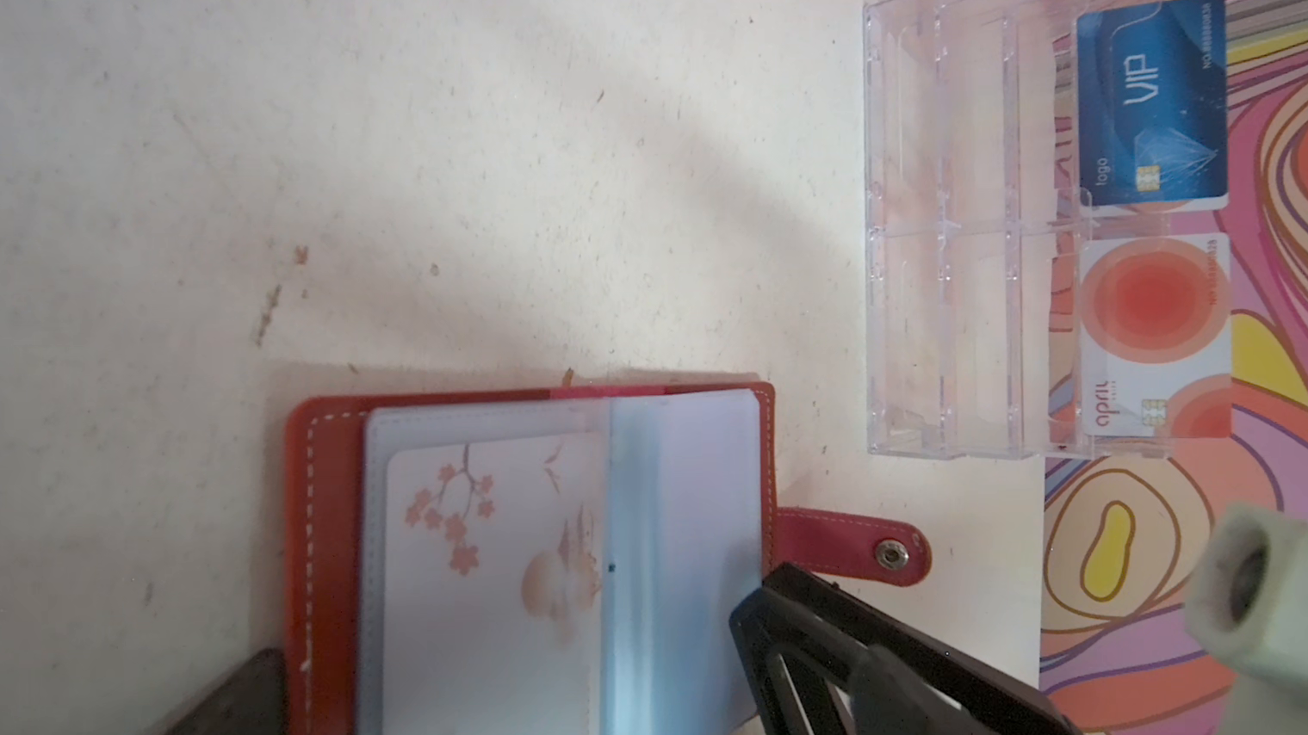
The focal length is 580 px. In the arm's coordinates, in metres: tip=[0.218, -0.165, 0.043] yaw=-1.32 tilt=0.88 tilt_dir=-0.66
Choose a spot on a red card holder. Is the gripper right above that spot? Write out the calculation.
Red card holder: at (325, 566)
Going straight down, the gripper lands at: (482, 645)
Offset right in the picture ≈ -0.028 m
Offset up in the picture ≈ 0.020 m
Picture right, in the arm's axes = (cos(yaw), sin(yaw)) = (cos(-1.32), sin(-1.32)) = (0.248, -0.969)
Picture up, in the arm's axes = (-sin(yaw), cos(yaw)) = (0.969, 0.248)
Move = offset right · picture right + offset up · picture up = -0.028 · (0.248, -0.969) + 0.020 · (0.969, 0.248) = (0.012, 0.032) m
Target = tip + move = (0.218, -0.165) + (0.012, 0.032) = (0.230, -0.133) m
Length of the move = √(0.012² + 0.032²) = 0.034 m
Lined up (within 0.02 m)? 0.034 ≥ 0.02, so no
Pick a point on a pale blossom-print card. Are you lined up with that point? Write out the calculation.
Pale blossom-print card: at (490, 611)
Going straight down, the gripper lands at: (482, 645)
Offset right in the picture ≈ 0.002 m
Offset up in the picture ≈ 0.006 m
Picture right, in the arm's axes = (cos(yaw), sin(yaw)) = (cos(-1.32), sin(-1.32)) = (0.248, -0.969)
Picture up, in the arm's axes = (-sin(yaw), cos(yaw)) = (0.969, 0.248)
Move = offset right · picture right + offset up · picture up = 0.002 · (0.248, -0.969) + 0.006 · (0.969, 0.248) = (0.006, 0.000) m
Target = tip + move = (0.218, -0.165) + (0.006, 0.000) = (0.224, -0.165) m
Length of the move = √(0.006² + 0.000²) = 0.006 m
Lined up (within 0.02 m)? 0.006 < 0.02, so yes
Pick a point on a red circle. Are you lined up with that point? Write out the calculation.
Red circle: at (1156, 334)
Going straight down, the gripper lands at: (482, 645)
Offset right in the picture ≈ 0.308 m
Offset up in the picture ≈ 0.065 m
Picture right, in the arm's axes = (cos(yaw), sin(yaw)) = (cos(-1.32), sin(-1.32)) = (0.248, -0.969)
Picture up, in the arm's axes = (-sin(yaw), cos(yaw)) = (0.969, 0.248)
Move = offset right · picture right + offset up · picture up = 0.308 · (0.248, -0.969) + 0.065 · (0.969, 0.248) = (0.139, -0.282) m
Target = tip + move = (0.218, -0.165) + (0.139, -0.282) = (0.357, -0.447) m
Length of the move = √(0.139² + (-0.282)²) = 0.314 m
Lined up (within 0.02 m)? 0.314 ≥ 0.02, so no
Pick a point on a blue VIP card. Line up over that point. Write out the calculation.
Blue VIP card: at (1151, 101)
Going straight down, the gripper lands at: (482, 645)
Offset right in the picture ≈ 0.301 m
Offset up in the picture ≈ 0.162 m
Picture right, in the arm's axes = (cos(yaw), sin(yaw)) = (cos(-1.32), sin(-1.32)) = (0.248, -0.969)
Picture up, in the arm's axes = (-sin(yaw), cos(yaw)) = (0.969, 0.248)
Move = offset right · picture right + offset up · picture up = 0.301 · (0.248, -0.969) + 0.162 · (0.969, 0.248) = (0.232, -0.251) m
Target = tip + move = (0.218, -0.165) + (0.232, -0.251) = (0.450, -0.416) m
Length of the move = √(0.232² + (-0.251)²) = 0.342 m
Lined up before the move (within 0.02 m)? 0.342 ≥ 0.02, so no
